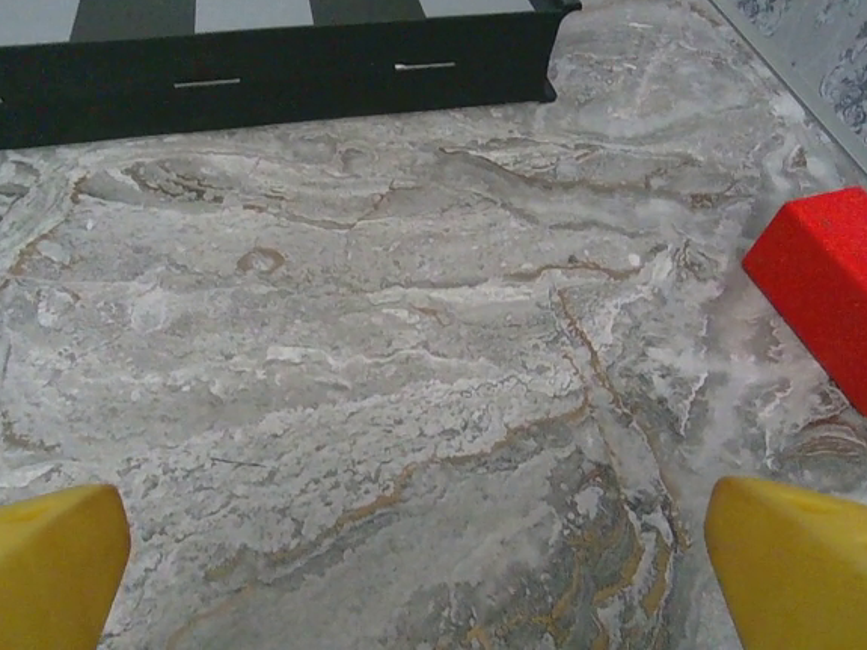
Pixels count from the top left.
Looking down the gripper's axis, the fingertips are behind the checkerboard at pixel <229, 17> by 154 millimetres.
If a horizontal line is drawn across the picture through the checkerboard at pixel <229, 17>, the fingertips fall below it.
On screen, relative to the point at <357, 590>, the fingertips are higher.
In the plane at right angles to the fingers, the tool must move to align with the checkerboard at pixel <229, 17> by 63 millimetres to the left and 71 millimetres up.
